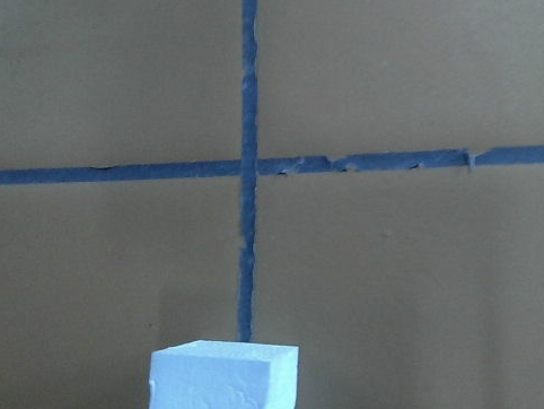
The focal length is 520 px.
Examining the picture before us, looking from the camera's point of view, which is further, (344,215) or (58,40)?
(58,40)

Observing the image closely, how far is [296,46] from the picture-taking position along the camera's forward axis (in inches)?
12.44

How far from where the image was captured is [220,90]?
0.32 metres

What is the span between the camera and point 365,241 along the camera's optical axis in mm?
292

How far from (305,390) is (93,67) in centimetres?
24.3

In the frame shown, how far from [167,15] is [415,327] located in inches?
9.68

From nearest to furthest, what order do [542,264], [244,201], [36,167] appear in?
[542,264]
[244,201]
[36,167]

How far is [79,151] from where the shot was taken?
1.122 ft

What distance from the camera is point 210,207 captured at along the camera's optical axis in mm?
316

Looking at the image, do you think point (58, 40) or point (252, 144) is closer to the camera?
point (252, 144)

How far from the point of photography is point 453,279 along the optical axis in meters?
0.28

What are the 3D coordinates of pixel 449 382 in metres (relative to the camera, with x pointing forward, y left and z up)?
(0.272, -0.093, -0.093)

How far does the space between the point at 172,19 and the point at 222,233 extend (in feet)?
0.47

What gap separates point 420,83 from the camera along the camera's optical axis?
0.969 feet

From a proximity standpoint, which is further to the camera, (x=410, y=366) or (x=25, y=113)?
(x=25, y=113)

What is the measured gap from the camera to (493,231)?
276 millimetres

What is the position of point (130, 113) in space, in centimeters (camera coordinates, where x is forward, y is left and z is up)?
(33.7, 9.0, 5.8)

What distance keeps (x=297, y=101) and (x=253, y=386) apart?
16.4 cm

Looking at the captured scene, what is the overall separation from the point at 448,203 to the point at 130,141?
0.20 meters

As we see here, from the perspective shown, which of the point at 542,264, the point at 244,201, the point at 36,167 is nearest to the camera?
the point at 542,264

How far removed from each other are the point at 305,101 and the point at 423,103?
0.07m

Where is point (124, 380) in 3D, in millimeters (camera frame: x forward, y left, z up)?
(315, 86, -103)

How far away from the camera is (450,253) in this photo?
0.28 m
